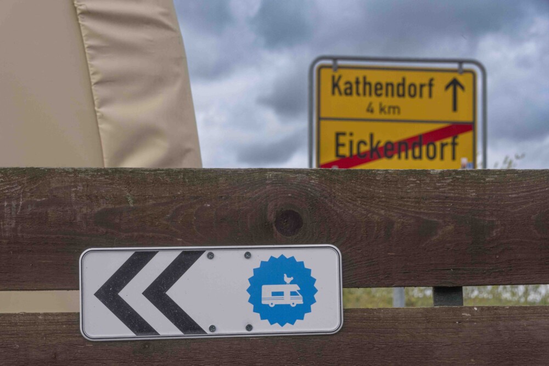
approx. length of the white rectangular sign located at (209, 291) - 1.3 ft
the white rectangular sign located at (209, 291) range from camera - 4.3 ft
